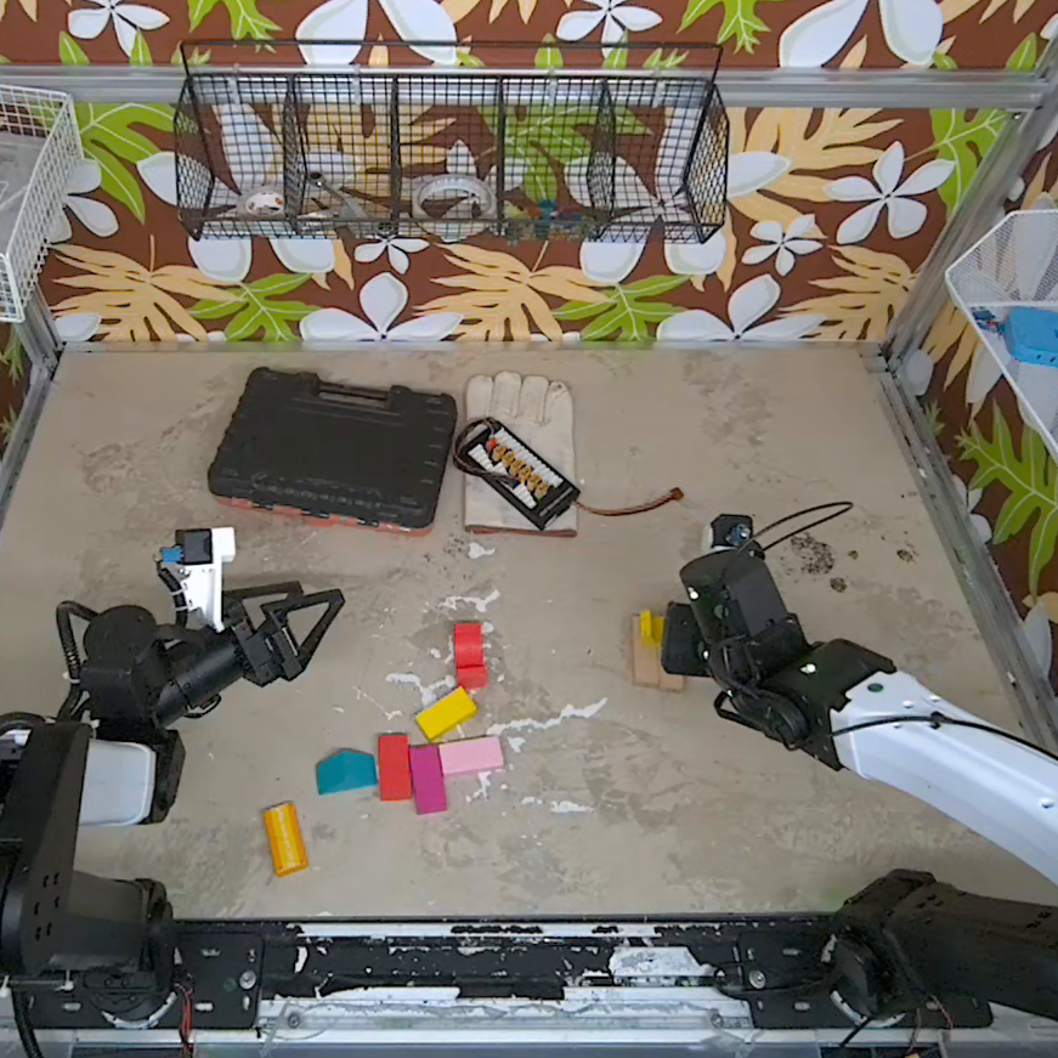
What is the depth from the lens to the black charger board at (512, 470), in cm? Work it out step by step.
Real size ≈ 16.0 cm
Edge pixels: (460, 430), (565, 509)
Size in pixels = √((565 - 460)² + (509 - 430)²) = 131 px
Focal length ≈ 890 px
Distance = focal length × real size / size in pixels = 890 × 16.0 / 131 = 108.7 cm
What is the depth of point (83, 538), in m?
1.044
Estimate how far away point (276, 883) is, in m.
0.808
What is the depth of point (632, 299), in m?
1.211
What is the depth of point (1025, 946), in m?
0.532
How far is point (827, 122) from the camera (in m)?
1.003
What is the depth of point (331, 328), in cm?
125.2
